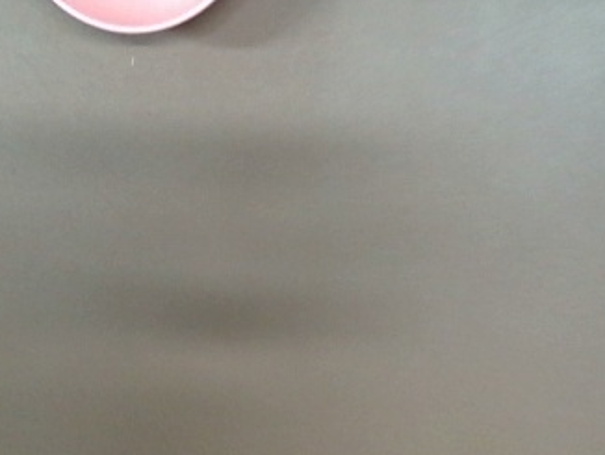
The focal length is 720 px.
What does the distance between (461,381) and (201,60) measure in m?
0.256

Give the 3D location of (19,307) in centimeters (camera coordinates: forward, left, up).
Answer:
(48.7, 19.4, -5.5)

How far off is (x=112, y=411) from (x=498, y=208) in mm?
291

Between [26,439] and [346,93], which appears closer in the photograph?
[346,93]

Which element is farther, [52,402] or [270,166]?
[52,402]

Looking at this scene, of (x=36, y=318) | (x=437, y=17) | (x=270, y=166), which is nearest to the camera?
(x=437, y=17)

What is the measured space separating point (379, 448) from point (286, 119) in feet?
0.722

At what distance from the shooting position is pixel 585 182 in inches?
16.59

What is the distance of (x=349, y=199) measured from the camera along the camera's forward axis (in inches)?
17.43

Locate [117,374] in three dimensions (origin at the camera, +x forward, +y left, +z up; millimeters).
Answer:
(484, 126, -100)

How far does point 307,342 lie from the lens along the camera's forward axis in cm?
46.1

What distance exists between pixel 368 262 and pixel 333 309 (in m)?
0.038

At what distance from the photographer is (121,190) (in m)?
0.464

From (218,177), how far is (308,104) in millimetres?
72

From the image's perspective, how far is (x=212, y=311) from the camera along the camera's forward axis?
0.467 m

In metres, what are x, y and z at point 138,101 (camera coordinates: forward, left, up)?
(0.453, 0.102, 0.077)

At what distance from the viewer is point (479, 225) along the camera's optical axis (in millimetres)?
433

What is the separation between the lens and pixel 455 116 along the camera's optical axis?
1.399 ft

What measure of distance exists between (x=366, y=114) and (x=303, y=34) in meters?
0.059

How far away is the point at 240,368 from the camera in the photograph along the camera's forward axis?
1.543 ft

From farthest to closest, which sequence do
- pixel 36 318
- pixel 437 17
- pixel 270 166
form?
pixel 36 318
pixel 270 166
pixel 437 17

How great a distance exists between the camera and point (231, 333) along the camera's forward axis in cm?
46.7

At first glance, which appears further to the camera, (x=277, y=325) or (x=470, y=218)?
(x=277, y=325)
